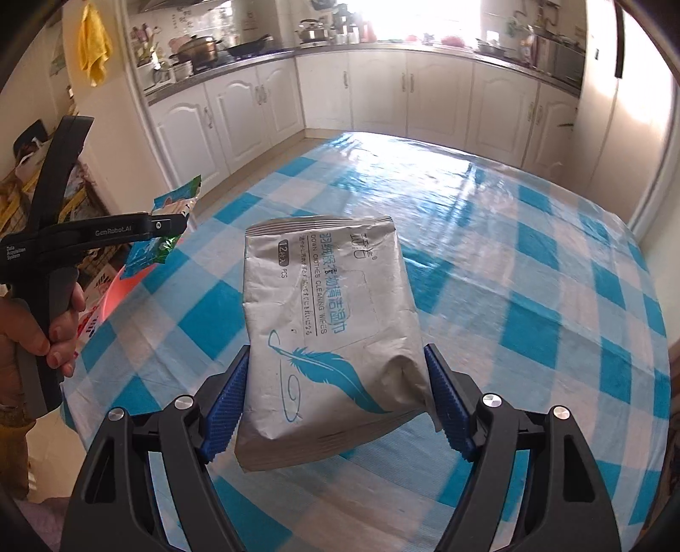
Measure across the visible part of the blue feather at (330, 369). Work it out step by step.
True size: about 1.3 cm
Edges: (324, 383), (339, 355)
Size in pixels = sqrt((339 - 324)^2 + (383 - 355)^2) = 32 px
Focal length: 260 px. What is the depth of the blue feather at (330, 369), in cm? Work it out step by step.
Distance from the camera = focal length * true size / size in pixels = 260 * 1.3 / 32 = 10.6 cm
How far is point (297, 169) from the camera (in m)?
0.34
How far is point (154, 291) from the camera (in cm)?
20.8
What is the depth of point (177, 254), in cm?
24.0
